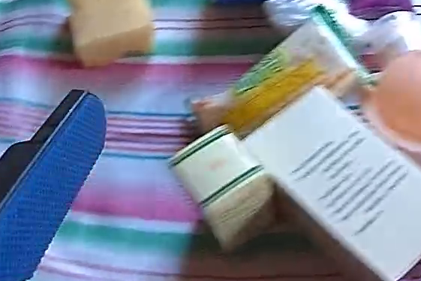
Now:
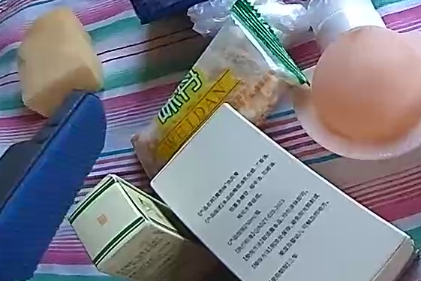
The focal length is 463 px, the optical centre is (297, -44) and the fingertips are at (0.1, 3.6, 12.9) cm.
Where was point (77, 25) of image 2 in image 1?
out of view
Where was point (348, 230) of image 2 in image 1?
out of view
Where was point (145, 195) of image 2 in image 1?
[246, 150]
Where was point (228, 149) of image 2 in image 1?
[323, 122]
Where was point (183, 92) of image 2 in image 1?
[264, 70]
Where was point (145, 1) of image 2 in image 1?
out of view
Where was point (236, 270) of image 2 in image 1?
[326, 222]
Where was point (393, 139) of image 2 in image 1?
out of view
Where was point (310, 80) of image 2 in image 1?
[378, 82]
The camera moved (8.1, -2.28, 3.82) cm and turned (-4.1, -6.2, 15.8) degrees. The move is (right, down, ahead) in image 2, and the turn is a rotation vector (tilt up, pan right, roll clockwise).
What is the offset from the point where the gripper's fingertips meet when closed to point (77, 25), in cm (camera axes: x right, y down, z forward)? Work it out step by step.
Same point in image 1: out of view, so can't triangulate
Estimated depth ≈ 28.2 cm
Right of the camera ≈ -14.7 cm
Down from the camera ≈ 4.6 cm
From the fingertips = (right, down, depth) - fingertips = (-14.7, 4.6, 28.2) - (0.1, 3.6, 12.9) = (-14.8, 1.0, 15.3) cm
Is that point where the fingertips would close? no
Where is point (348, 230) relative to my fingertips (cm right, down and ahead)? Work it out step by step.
Same point in image 1: out of view, so can't triangulate
Estimated depth ≈ 13.7 cm
Right of the camera ≈ 1.8 cm
Down from the camera ≈ 9.3 cm
From the fingertips = (right, down, depth) - fingertips = (1.8, 9.3, 13.7) - (0.1, 3.6, 12.9) = (1.7, 5.7, 0.8) cm
Is that point where the fingertips would close? no
